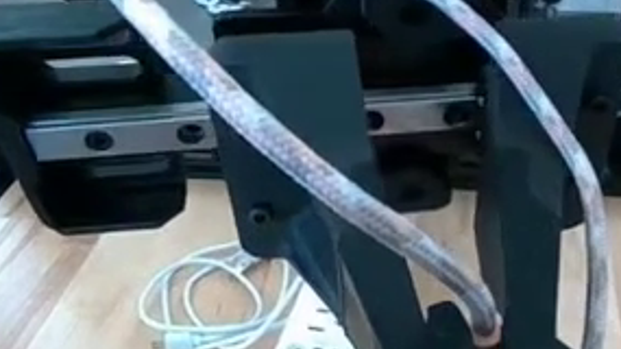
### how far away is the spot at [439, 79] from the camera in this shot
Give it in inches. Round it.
I'd say 6 inches.

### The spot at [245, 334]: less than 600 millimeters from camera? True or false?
True.

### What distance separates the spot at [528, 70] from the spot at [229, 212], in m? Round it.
About 0.40 meters, straight-line.

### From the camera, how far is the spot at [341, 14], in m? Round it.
Maybe 0.15 meters.

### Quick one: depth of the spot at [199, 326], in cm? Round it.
Somewhere near 43 centimeters.

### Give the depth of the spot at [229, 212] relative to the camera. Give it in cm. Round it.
The camera is 52 centimeters from the spot at [229, 212].

